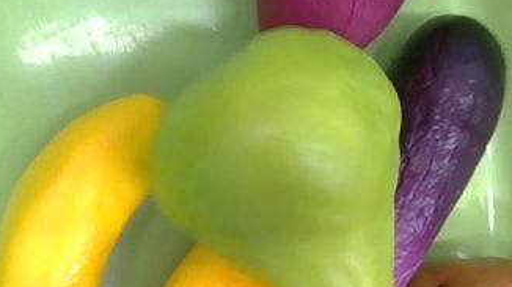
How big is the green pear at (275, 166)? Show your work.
Real span: about 7.2 cm
Edges: (270, 285), (282, 28)
Span in the image = sqrt((282 - 270)^2 + (285 - 28)^2) = 257 px
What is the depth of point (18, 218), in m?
0.202
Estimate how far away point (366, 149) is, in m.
0.174
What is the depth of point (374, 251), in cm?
17.9
